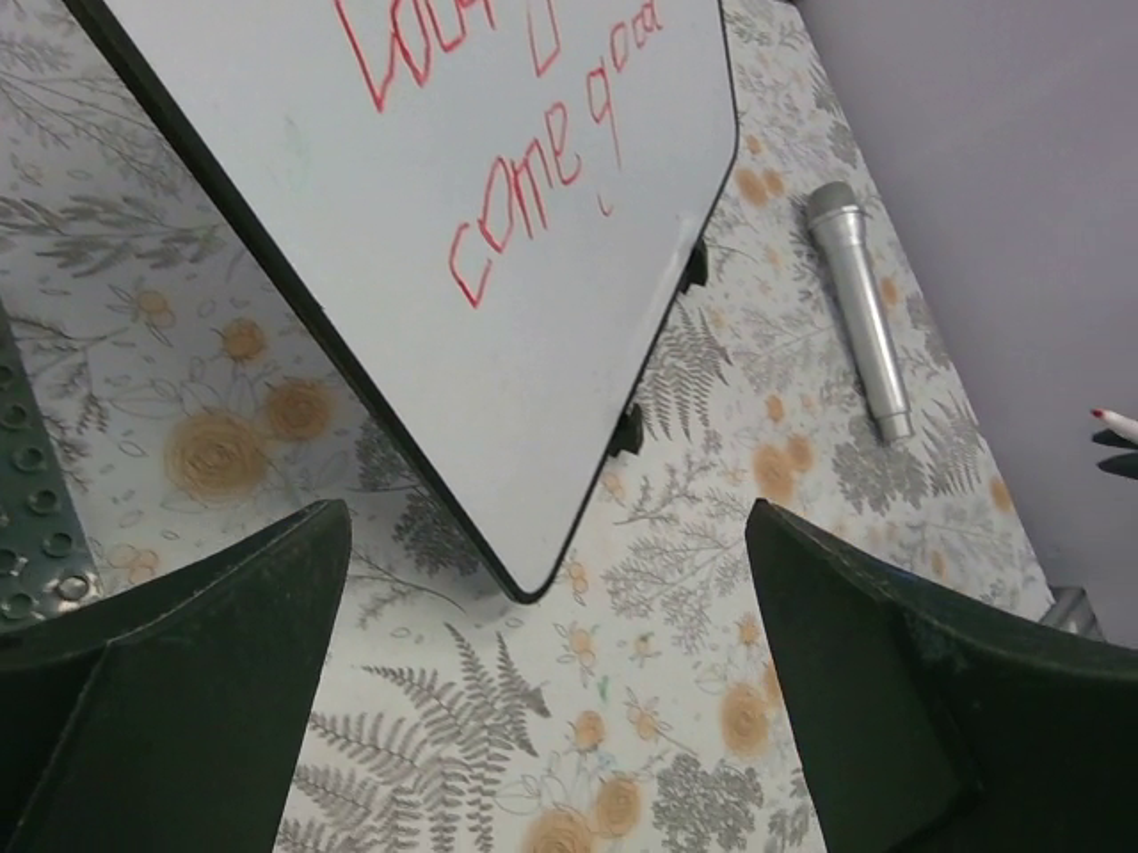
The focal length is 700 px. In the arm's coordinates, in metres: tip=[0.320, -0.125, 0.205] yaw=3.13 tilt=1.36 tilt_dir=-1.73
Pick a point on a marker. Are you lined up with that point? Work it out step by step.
Marker: at (1121, 425)
Spot straight below the gripper: (297, 629)
Offset right in the image ≈ 0.334 m
Offset up in the image ≈ 0.106 m
Image right, in the arm's axes = (cos(yaw), sin(yaw)) = (cos(3.13), sin(3.13)) = (-1.000, 0.012)
Image up, in the arm's axes = (-sin(yaw), cos(yaw)) = (-0.012, -1.000)
Move = offset right × image right + offset up × image up = 0.334 × (-1.000, 0.012) + 0.106 × (-0.012, -1.000) = (-0.335, -0.102) m
Goal = tip + move = (0.320, -0.125) + (-0.335, -0.102) = (-0.015, -0.227) m
Distance to move = √((-0.335)² + (-0.102)²) = 0.350 m
Lined up (within 0.02 m)? 0.350 ≥ 0.02, so no
